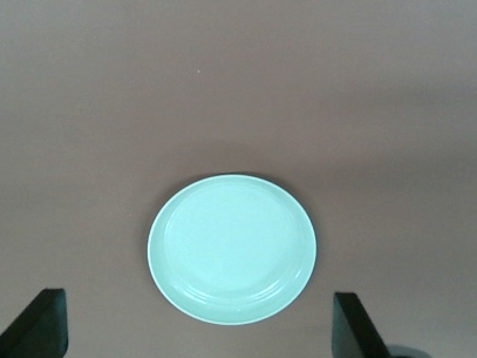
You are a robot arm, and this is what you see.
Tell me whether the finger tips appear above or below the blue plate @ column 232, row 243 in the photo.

below

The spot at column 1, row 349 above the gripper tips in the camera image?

no

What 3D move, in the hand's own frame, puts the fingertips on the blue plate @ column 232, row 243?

1.3cm to the right; 11.4cm down; 37.7cm forward

